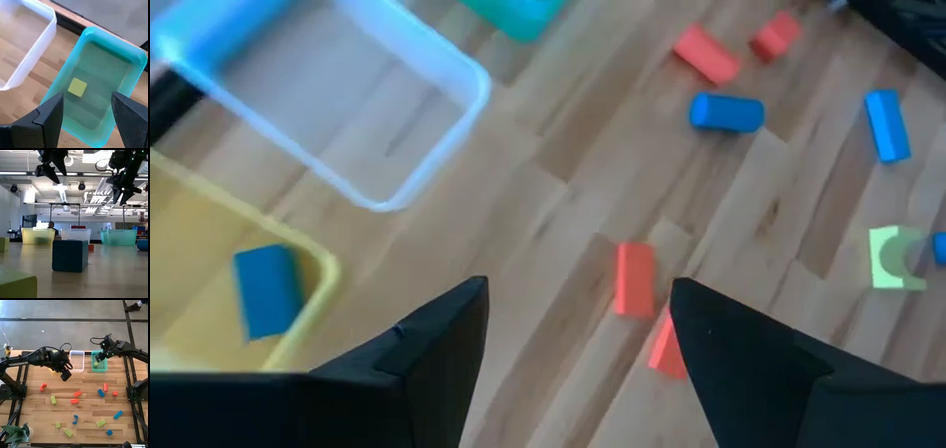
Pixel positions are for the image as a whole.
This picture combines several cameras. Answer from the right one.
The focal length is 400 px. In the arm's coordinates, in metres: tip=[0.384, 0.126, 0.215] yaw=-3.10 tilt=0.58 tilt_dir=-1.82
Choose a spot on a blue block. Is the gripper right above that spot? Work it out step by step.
Blue block: pixel (269, 289)
Going straight down, the gripper lands at: (513, 306)
Gap right in the picture ≈ -0.170 m
Gap up in the picture ≈ 0.011 m
Picture right, in the arm's axes = (cos(yaw), sin(yaw)) = (cos(-3.10), sin(-3.10)) = (-0.999, -0.042)
Picture up, in the arm's axes = (-sin(yaw), cos(yaw)) = (0.042, -0.999)
Move = gap right × picture right + gap up × picture up = -0.170 × (-0.999, -0.042) + 0.011 × (0.042, -0.999) = (0.170, -0.004) m
Target = tip + move = (0.384, 0.126) + (0.170, -0.004) = (0.554, 0.122) m
Distance to move = √(0.170² + (-0.004)²) = 0.170 m
Lined up (within 0.02 m)? 0.170 ≥ 0.02, so no
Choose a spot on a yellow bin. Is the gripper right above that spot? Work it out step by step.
Yellow bin: pixel (225, 269)
Going straight down, the gripper lands at: (513, 306)
Gap right in the picture ≈ -0.213 m
Gap up in the picture ≈ 0.027 m
Picture right, in the arm's axes = (cos(yaw), sin(yaw)) = (cos(-3.10), sin(-3.10)) = (-0.999, -0.042)
Picture up, in the arm's axes = (-sin(yaw), cos(yaw)) = (0.042, -0.999)
Move = gap right × picture right + gap up × picture up = -0.213 × (-0.999, -0.042) + 0.027 × (0.042, -0.999) = (0.214, -0.018) m
Target = tip + move = (0.384, 0.126) + (0.214, -0.018) = (0.598, 0.108) m
Distance to move = √(0.214² + (-0.018)²) = 0.215 m
Lined up (within 0.02 m)? 0.215 ≥ 0.02, so no
